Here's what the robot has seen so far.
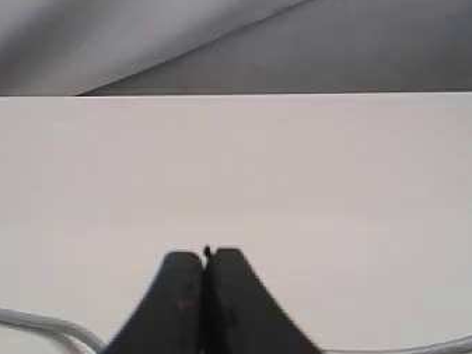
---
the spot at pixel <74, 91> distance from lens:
36.3 inches
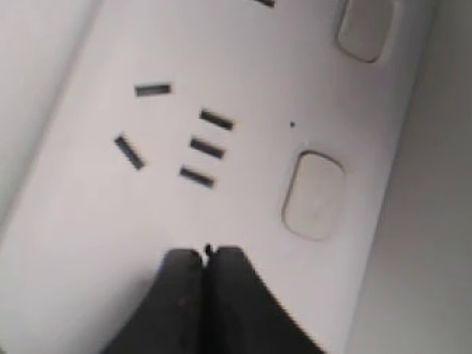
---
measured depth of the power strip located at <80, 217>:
5.2 inches
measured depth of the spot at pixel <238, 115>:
5.7 inches
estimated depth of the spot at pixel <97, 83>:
5.5 inches
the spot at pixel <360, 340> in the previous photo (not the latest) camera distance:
16.1 inches
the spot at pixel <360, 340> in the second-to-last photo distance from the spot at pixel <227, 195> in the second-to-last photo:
6.8 inches
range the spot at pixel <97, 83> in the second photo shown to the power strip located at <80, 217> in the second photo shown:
1.1 inches
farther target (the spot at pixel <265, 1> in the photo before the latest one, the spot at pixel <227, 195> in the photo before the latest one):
The spot at pixel <265, 1> in the photo before the latest one
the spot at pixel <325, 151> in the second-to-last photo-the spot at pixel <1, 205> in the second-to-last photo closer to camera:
The spot at pixel <1, 205> in the second-to-last photo
